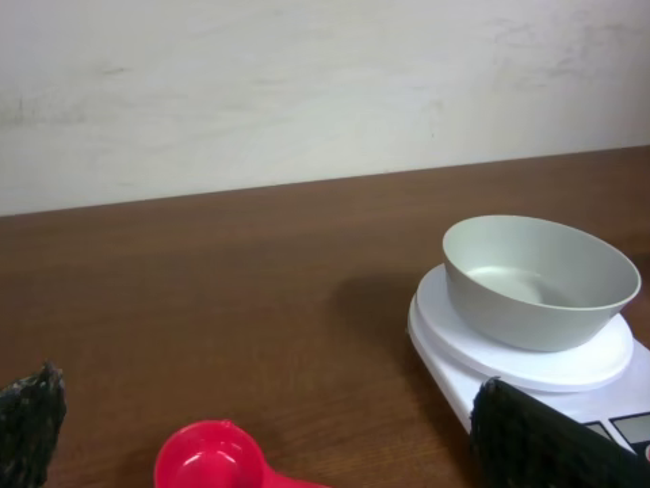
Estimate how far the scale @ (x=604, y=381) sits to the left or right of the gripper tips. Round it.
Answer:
21 cm right
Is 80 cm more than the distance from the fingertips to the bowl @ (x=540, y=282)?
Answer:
yes
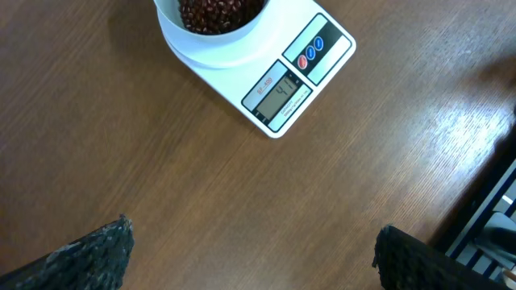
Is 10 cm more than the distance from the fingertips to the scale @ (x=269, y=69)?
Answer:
no
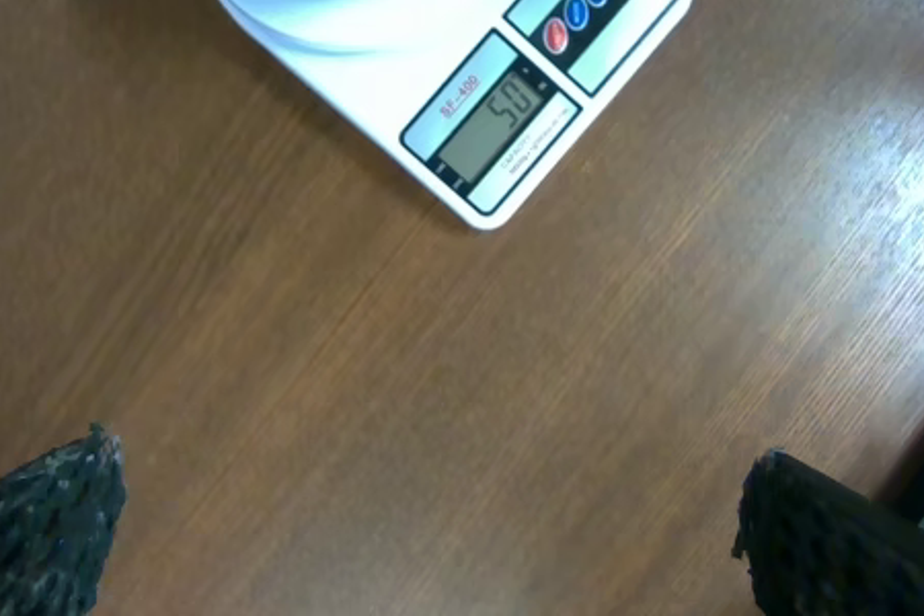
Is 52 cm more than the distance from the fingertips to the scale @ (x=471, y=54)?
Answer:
yes
